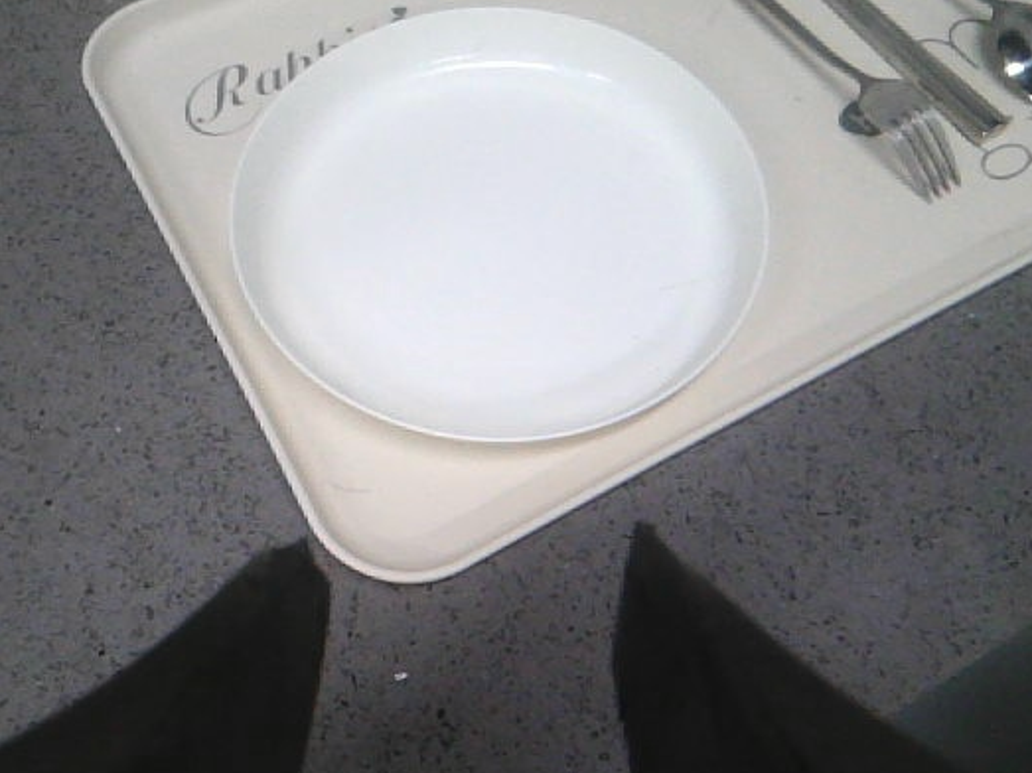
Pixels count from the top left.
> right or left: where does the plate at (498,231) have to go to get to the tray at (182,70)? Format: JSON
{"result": "left"}
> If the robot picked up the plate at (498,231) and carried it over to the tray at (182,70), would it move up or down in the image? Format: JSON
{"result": "up"}
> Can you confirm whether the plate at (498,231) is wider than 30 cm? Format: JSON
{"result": false}
